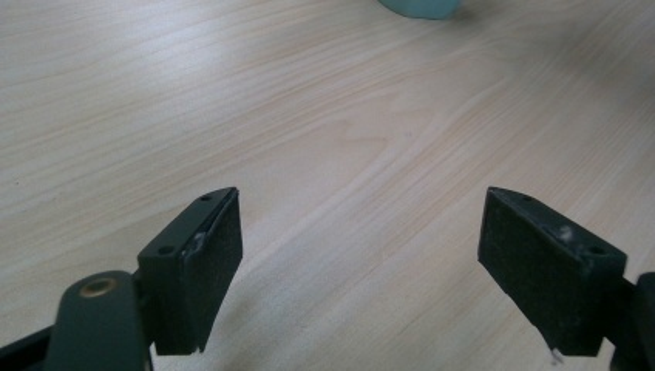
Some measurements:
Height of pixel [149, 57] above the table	0.0 centimeters
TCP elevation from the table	3.8 centimeters
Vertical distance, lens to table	13.6 centimeters
